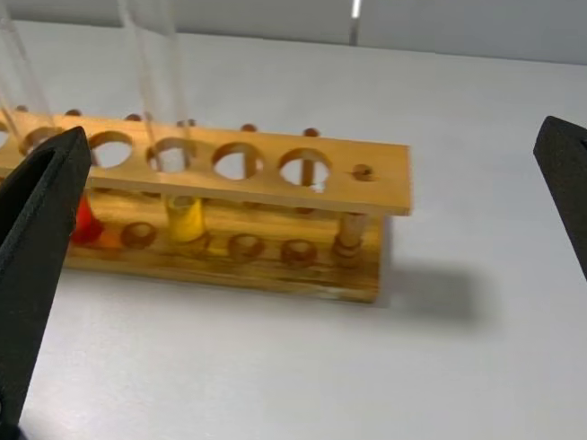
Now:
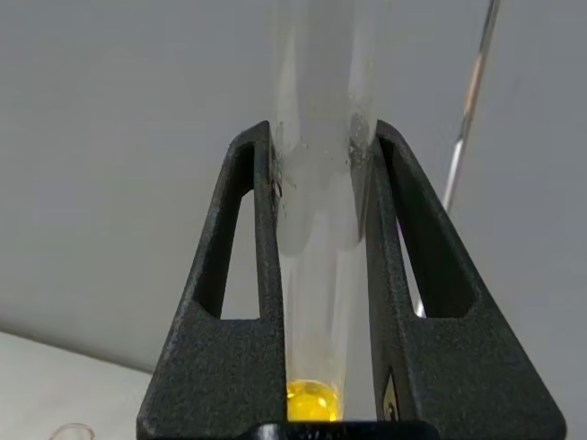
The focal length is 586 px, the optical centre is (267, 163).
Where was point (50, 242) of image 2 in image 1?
out of view
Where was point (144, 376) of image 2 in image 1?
[84, 28]
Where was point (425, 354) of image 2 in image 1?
on the gripper
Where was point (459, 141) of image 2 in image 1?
out of view
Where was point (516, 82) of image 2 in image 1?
out of view
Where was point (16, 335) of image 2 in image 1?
out of view
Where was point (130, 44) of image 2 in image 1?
out of view
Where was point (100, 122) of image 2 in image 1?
out of view
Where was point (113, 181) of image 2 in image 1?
out of view
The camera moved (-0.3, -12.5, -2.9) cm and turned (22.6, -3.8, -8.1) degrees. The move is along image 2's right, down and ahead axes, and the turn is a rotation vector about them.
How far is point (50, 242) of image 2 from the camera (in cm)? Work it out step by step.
Same point in image 1: out of view, so can't triangulate
Estimated depth ≈ 49.0 cm
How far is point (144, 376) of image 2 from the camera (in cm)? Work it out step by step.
Same point in image 1: (84, 28)
Lens distortion: small
Corrected for the turn = (84, 28) rotated by (-22.6, 3.8, 8.1) degrees = (133, 241)
Shift in y = 241 - 376 = -135 px
Pixels from centre = 241 - 163 = 78 px
Depth = (focal length * move down - pixels from centre * move ahead) / shift = (586 * (-12.5) - 78 * (-2.9)) / (-135) = (-7325 - (-226.2)) / (-135) = -7098.8 / (-135) = 52.6 cm
